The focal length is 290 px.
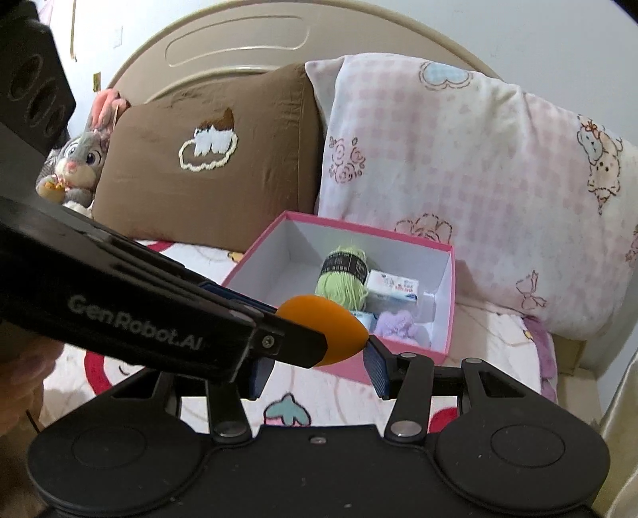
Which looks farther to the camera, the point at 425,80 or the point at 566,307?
the point at 566,307

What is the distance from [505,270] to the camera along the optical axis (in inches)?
16.52

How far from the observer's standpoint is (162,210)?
1.892 ft

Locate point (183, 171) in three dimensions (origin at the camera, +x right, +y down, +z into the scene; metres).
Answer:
(-0.274, -0.211, 0.533)

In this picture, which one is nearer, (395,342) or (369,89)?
(395,342)

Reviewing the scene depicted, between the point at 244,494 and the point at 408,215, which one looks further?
the point at 408,215

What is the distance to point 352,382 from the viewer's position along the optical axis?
38.1cm

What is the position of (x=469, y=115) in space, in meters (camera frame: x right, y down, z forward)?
(0.220, -0.229, 0.340)

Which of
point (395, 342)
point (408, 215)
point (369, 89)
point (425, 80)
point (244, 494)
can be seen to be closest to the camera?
point (244, 494)

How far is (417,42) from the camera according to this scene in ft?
1.21

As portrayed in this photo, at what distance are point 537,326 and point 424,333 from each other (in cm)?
22.6

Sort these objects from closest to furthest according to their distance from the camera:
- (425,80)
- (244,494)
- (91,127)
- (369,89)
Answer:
(244,494)
(425,80)
(369,89)
(91,127)

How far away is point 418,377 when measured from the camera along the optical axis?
8.3 centimetres

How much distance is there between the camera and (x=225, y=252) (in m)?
0.59

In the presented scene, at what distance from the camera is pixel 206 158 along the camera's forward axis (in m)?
0.51

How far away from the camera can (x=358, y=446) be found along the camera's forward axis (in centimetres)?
5.0

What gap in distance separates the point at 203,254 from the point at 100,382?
33.4 centimetres

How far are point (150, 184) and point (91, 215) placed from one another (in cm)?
24.7

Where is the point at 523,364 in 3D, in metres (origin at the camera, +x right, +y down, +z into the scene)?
(0.318, 0.140, 0.358)

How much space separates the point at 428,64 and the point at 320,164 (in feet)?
0.88

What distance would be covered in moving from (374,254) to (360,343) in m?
0.36

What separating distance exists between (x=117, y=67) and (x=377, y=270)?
101.0 centimetres

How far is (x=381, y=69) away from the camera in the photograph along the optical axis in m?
0.36
